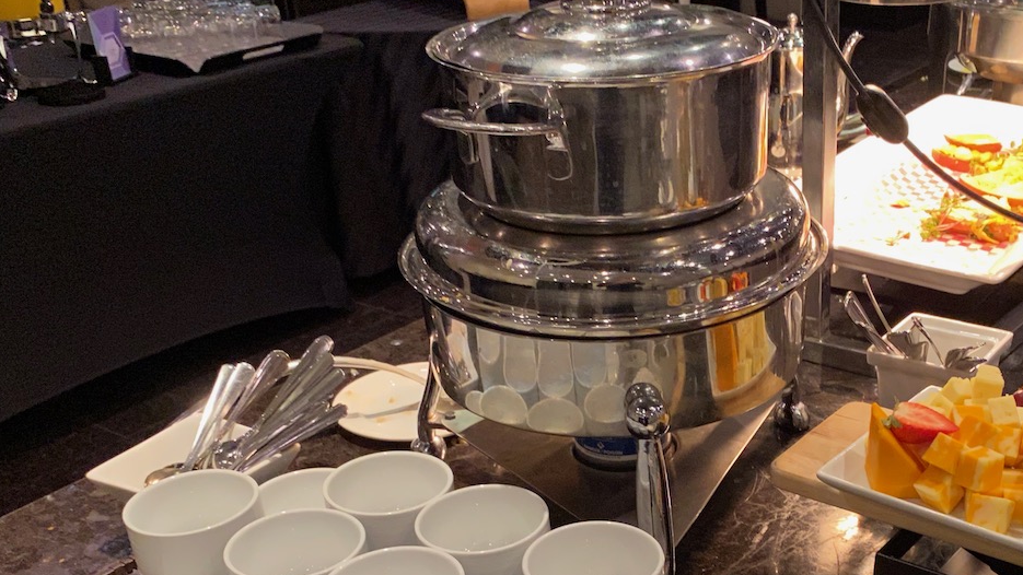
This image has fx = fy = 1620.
### What's the distance to the metal pot lid located at <613, 267> from the camera position? Give it in meters.
It's roughly 1.33 m from the lens.

### Range to the silver dome lid located at <605, 32>? Give it in meters.
The depth is 1.31 m.

### how far the metal pot lid located at <613, 267> from the stainless steel pot located at <608, 107>
Give it in meters.
That's roughly 0.13 m.

### Range to the stainless steel pot located at <608, 107>? Give it in meters.
It's about 1.28 m away.

